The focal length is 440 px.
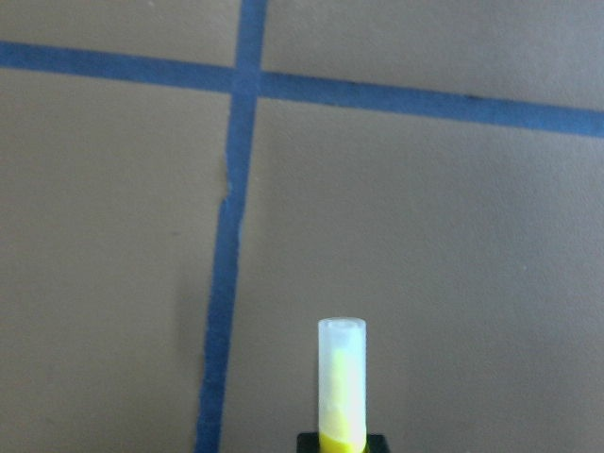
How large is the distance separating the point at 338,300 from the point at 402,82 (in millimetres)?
89

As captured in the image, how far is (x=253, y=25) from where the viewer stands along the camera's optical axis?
17.0 centimetres

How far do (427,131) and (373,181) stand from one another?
0.03 metres

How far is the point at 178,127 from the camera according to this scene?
6.70 inches

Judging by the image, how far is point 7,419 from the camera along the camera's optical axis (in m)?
0.17

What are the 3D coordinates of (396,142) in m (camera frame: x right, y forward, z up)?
(0.037, 0.171, 0.032)

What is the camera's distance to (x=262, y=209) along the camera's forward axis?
0.559ft

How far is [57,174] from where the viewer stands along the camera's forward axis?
170 mm

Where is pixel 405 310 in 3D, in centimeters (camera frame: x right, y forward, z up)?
(4.0, 17.0, -3.3)

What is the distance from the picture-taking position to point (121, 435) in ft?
0.56

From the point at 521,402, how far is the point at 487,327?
0.03m

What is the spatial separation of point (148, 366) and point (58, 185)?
0.08 m

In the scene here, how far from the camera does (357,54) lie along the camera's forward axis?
0.17m

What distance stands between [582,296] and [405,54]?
11.8cm

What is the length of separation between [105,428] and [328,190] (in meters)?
0.13

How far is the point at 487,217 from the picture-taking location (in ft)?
0.56

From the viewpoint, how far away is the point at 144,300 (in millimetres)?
170

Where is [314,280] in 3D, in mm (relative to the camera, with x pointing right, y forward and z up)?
(5, 170, -22)
